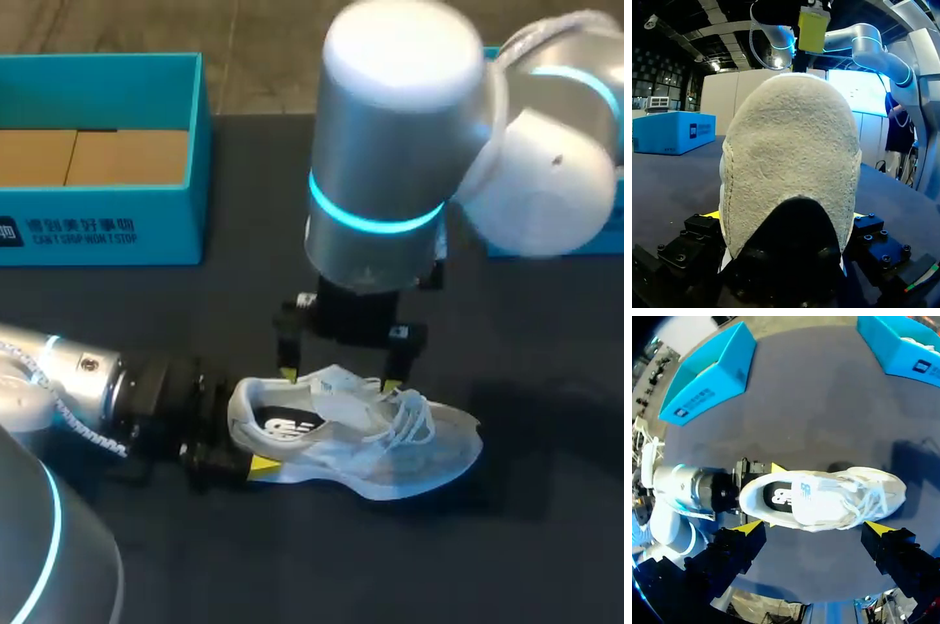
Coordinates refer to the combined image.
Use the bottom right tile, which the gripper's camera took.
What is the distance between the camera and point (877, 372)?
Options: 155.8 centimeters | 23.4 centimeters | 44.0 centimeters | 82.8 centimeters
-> 23.4 centimeters
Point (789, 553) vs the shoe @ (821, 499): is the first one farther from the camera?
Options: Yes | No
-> Yes
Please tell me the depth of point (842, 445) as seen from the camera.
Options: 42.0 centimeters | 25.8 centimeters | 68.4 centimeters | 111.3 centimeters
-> 25.8 centimeters
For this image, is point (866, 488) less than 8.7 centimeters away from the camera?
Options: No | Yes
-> No
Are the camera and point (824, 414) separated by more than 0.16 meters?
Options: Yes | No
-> Yes
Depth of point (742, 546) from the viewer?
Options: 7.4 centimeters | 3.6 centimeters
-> 7.4 centimeters
